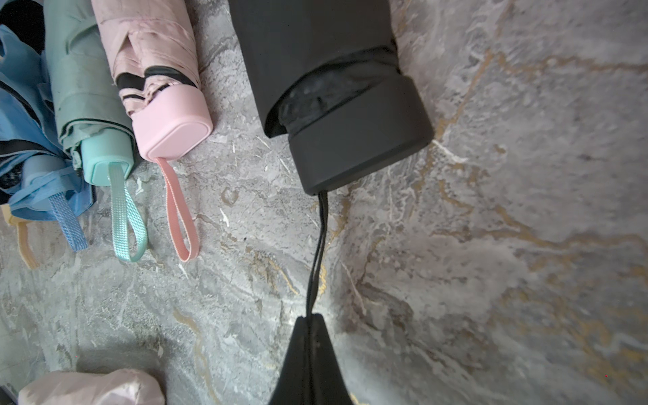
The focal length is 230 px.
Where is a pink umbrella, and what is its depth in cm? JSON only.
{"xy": [145, 28], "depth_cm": 13.9}
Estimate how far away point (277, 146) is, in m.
0.132
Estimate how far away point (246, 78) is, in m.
0.144
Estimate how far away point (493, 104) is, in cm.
8.7
